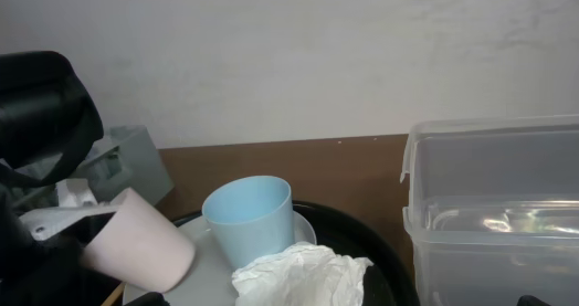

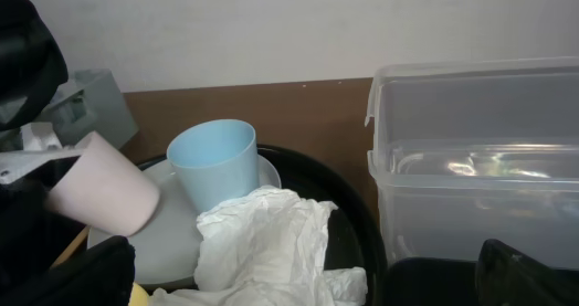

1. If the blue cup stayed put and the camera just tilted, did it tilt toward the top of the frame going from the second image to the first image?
yes
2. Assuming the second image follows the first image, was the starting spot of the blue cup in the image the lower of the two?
yes
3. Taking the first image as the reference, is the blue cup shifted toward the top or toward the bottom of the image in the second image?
toward the top
